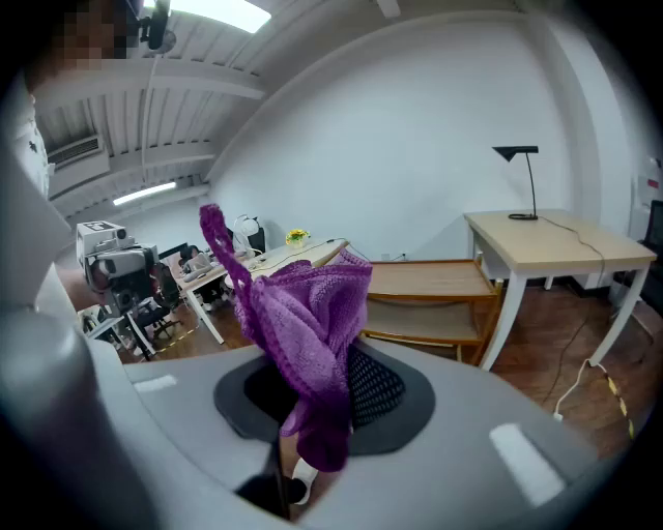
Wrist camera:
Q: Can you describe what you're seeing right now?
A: I see a purple knitted-looking cloth close to my camera, with a low wooden shelf unit, a table with a black lamp, and more desks in a white-walled room behind it.
Q: Please tell me the depth of pixel (317,162) as seen from the camera. Give it in cm. Round it. Don't use digits.
A: one hundred forty-seven centimetres
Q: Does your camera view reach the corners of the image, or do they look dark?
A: The corners look dark
Q: Taking depth into account, what's the distance between the shelf at (435,280) and pixel (364,186) in cm? Round it. Don't use digits.
A: one hundred fourteen centimetres
Q: Seen from the camera, which is farther off, pixel (307,131) or the shelf at (435,280)?
A: pixel (307,131)
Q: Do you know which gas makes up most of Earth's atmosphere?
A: Nitrogen
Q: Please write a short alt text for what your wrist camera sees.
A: A crumpled purple cloth held up in front of the camera in a white-walled room with desks.
